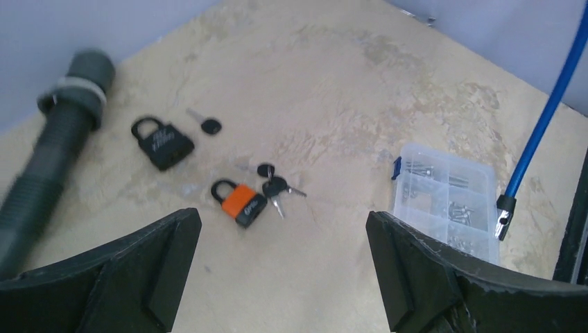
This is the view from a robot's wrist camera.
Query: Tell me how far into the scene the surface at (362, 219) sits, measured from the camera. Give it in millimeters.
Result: 408 mm.
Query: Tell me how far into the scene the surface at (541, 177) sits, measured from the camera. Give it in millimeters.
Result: 485 mm.
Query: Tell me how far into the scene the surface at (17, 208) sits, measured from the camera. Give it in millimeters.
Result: 314 mm.
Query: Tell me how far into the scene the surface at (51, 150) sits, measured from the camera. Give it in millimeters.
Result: 345 mm.
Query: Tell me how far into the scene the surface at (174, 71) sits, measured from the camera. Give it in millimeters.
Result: 481 mm.
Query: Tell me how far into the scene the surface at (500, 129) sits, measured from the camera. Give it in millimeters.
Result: 521 mm.
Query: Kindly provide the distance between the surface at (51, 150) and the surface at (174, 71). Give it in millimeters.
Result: 212 mm.
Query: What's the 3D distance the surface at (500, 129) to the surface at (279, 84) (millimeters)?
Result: 394 mm.
